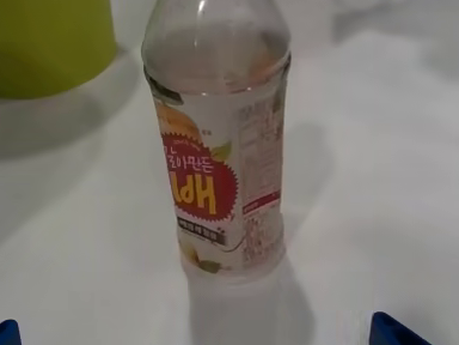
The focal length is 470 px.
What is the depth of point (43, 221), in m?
0.35
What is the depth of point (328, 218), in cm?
32.5
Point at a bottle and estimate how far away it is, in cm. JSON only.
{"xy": [216, 58], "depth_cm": 18.9}
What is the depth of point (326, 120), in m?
0.40
